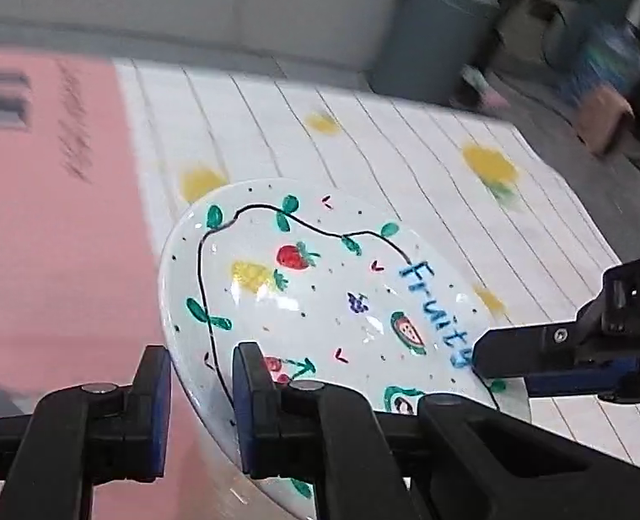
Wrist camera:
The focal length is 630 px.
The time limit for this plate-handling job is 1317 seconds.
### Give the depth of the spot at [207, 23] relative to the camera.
1.5 meters

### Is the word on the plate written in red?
No, it's written in blue.

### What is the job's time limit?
The time limit is 1317 seconds.

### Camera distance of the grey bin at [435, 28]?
1.6 meters

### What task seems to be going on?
The gripper seems to be handling a plate over a table.

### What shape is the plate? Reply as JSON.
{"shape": "round"}

